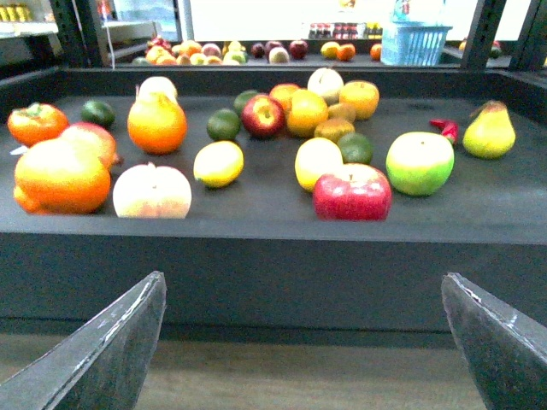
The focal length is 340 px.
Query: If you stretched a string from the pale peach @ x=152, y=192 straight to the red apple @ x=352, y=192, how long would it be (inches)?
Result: about 8.0 in
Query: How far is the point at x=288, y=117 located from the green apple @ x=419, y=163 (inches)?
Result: about 11.2 in
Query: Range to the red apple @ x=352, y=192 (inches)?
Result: about 13.7 in
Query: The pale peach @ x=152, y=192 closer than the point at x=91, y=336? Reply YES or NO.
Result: NO
